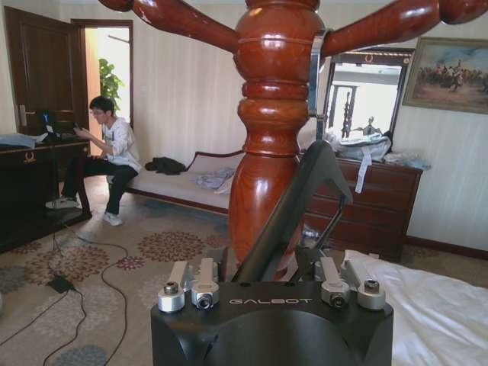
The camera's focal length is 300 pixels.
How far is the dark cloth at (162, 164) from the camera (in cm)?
385.3
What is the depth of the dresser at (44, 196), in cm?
262.7
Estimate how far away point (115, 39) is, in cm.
384.0
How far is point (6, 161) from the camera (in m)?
2.210
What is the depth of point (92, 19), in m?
3.770
